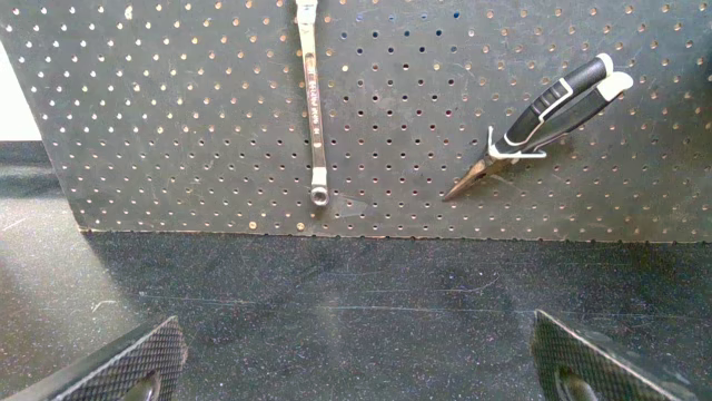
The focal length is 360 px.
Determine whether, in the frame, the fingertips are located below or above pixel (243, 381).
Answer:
above
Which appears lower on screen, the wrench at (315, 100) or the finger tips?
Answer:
the finger tips
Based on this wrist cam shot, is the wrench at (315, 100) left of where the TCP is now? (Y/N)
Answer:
Y
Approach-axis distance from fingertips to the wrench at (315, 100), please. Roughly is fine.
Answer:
roughly 10 in
